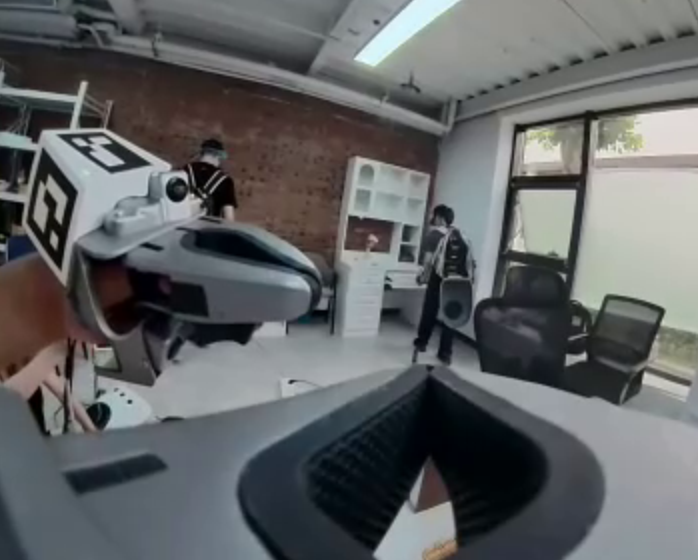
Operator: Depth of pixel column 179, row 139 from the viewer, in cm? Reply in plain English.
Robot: In this image, the depth of pixel column 179, row 139 is roughly 286.5 cm.
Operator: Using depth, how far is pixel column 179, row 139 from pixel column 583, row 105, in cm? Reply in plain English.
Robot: Going straight from pixel column 179, row 139 to pixel column 583, row 105 covers 403.0 cm.
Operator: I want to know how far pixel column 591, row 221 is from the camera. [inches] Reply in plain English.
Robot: The camera sees pixel column 591, row 221 at a depth of 83.4 in.
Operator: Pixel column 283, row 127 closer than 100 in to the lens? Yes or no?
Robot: No.
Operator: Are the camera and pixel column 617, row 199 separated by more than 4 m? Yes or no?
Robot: No.
